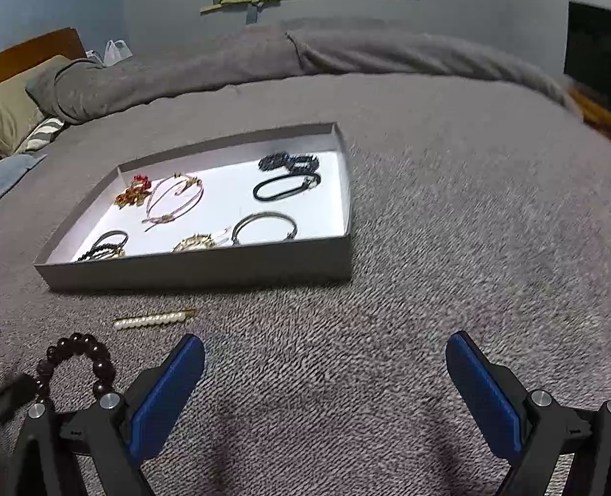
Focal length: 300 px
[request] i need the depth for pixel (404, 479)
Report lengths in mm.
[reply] 104mm, roughly.
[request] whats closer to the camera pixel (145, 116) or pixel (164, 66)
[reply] It looks like pixel (145, 116) is nearer.
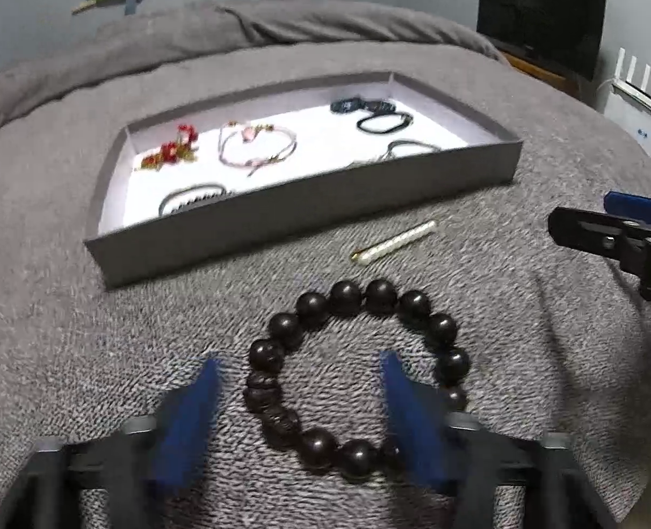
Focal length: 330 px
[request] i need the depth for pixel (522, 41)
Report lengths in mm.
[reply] 1090mm, roughly.
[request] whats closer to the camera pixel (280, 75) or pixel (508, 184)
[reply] It looks like pixel (508, 184) is nearer.
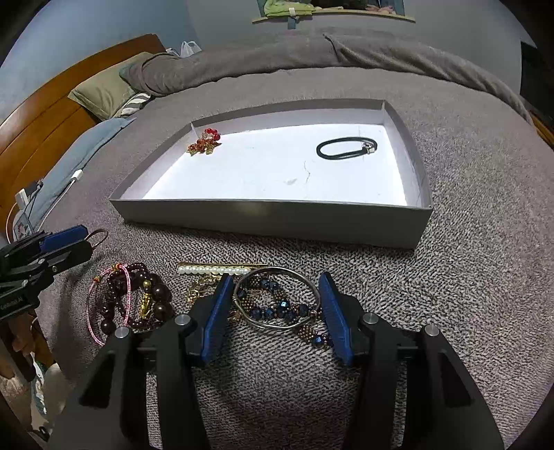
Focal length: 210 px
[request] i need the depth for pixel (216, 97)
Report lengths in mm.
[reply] 487mm, roughly.
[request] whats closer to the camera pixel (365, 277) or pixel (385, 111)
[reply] It looks like pixel (365, 277) is nearer.
